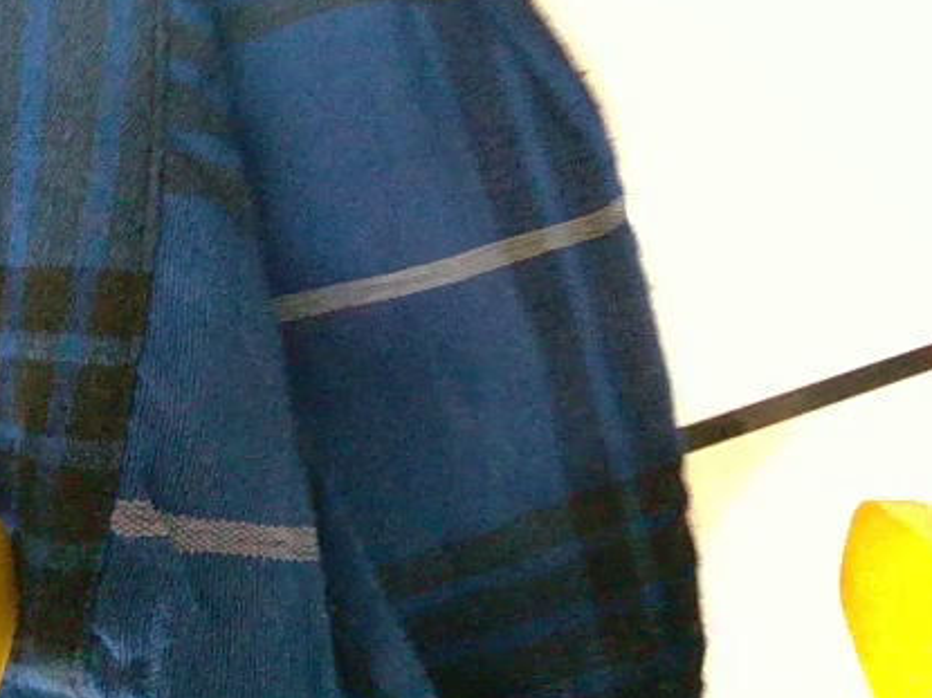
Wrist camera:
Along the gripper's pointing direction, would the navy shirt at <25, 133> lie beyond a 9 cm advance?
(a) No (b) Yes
a

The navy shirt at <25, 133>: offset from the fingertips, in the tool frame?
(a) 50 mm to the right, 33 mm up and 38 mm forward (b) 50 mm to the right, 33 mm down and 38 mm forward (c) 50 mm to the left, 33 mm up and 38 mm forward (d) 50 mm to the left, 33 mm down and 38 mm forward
c

